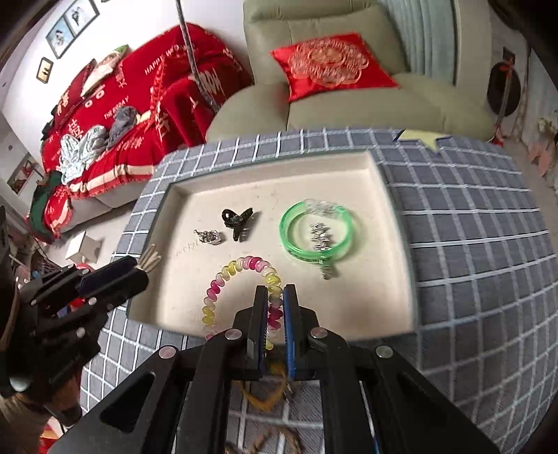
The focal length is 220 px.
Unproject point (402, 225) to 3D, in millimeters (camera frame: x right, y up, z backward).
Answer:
(143, 15, -206)

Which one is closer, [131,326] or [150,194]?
[131,326]

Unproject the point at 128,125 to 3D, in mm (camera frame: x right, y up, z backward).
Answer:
(-948, 740, -1020)

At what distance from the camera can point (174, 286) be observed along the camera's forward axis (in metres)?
0.24

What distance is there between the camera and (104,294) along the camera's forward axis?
11.0 centimetres

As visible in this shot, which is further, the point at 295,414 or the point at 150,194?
the point at 150,194

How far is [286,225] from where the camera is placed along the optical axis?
0.762 ft

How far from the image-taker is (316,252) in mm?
202

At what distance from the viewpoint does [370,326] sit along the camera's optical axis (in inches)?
6.51

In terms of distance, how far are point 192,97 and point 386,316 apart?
0.86 meters

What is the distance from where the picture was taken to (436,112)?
0.42 metres

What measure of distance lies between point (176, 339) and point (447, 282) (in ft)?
0.97

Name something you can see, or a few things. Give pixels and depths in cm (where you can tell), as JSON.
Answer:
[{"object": "silver charm", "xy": [211, 238], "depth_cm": 25.4}, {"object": "cream tray", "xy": [384, 217], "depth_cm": 20.6}, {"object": "beige rabbit-shaped hair clip", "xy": [151, 260], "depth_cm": 14.8}, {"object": "silver clip", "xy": [323, 239], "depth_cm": 21.7}, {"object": "yellow-brown cord", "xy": [265, 396]}, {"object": "green bangle", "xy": [293, 241]}]

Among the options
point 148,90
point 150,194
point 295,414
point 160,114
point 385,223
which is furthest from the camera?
point 148,90

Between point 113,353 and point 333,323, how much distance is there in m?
0.30

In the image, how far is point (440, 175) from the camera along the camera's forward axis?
223mm

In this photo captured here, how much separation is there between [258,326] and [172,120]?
2.866ft

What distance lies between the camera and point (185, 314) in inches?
8.51
